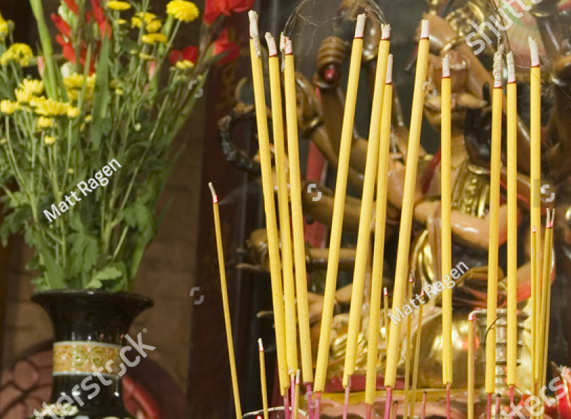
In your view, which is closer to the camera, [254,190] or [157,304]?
[254,190]

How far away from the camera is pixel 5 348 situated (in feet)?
11.9

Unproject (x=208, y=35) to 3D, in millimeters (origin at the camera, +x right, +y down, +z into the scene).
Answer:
(-121, -275, 1817)

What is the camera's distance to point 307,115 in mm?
2358

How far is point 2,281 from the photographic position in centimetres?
345

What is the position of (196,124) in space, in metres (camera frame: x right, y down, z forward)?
(-0.32, -0.30, 4.10)

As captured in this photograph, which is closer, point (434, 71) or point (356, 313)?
point (356, 313)

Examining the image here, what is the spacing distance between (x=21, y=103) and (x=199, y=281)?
1201 mm

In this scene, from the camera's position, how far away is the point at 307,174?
2.53 m

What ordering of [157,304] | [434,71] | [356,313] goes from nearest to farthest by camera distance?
[356,313], [434,71], [157,304]

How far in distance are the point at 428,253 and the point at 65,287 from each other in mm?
750

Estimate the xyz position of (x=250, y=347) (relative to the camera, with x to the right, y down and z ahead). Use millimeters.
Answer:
(-78, 307, 2546)

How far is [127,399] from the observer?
376cm

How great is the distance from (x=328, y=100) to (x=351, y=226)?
27 centimetres

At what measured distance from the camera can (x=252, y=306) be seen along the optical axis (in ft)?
8.44

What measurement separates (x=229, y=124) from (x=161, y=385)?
1.62 m

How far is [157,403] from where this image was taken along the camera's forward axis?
12.5 ft

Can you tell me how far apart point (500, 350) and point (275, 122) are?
0.72m

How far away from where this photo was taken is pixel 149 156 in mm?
1732

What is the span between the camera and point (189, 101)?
177 cm

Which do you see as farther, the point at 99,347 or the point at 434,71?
the point at 434,71

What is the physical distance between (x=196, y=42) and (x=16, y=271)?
3.56ft

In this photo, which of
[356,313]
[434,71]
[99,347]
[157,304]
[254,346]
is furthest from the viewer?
[157,304]
